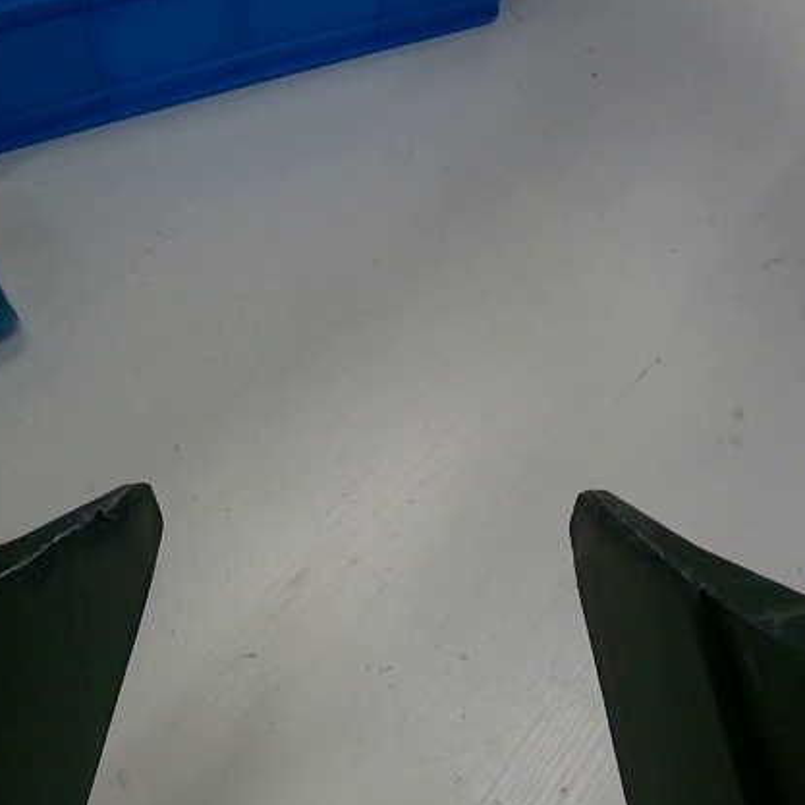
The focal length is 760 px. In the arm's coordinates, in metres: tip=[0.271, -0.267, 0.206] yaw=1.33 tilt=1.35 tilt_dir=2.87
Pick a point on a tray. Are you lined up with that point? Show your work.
Tray: at (211, 37)
Where the gripper would land, going straight down: (325, 659)
Offset right in the picture ≈ -0.075 m
Offset up in the picture ≈ 0.306 m
Picture right, in the arm's axes = (cos(yaw), sin(yaw)) = (cos(1.33), sin(1.33)) = (0.238, 0.971)
Picture up, in the arm's axes = (-sin(yaw), cos(yaw)) = (-0.971, 0.238)
Move = offset right * picture right + offset up * picture up = -0.075 * (0.238, 0.971) + 0.306 * (-0.971, 0.238) = (-0.315, 0.000) m
New position = tip + move = (0.271, -0.267) + (-0.315, 0.000) = (-0.044, -0.267) m
Distance to move = sqrt((-0.315)^2 + 0.000^2) = 0.315 m
Lined up (within 0.02 m)? 0.315 >= 0.02, so no
